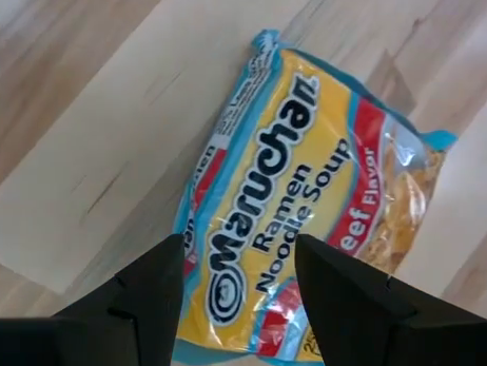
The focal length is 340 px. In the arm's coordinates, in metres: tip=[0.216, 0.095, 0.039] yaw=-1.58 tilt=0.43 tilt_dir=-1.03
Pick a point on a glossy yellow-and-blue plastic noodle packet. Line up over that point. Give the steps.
Glossy yellow-and-blue plastic noodle packet: pixel (311, 209)
Going straight down, the gripper lands at: (221, 239)
Gap right in the picture ≈ 0.039 m
Gap up in the picture ≈ 0.008 m
Picture right, in the arm's axes = (cos(yaw), sin(yaw)) = (cos(-1.58), sin(-1.58)) = (-0.009, -1.000)
Picture up, in the arm's axes = (-sin(yaw), cos(yaw)) = (1.000, -0.009)
Move = gap right × picture right + gap up × picture up = 0.039 × (-0.009, -1.000) + 0.008 × (1.000, -0.009) = (0.008, -0.039) m
Target = tip + move = (0.216, 0.095) + (0.008, -0.039) = (0.224, 0.056) m
Distance to move = √(0.008² + (-0.039)²) = 0.040 m
Already lined up (within 0.02 m)? 0.040 ≥ 0.02, so no
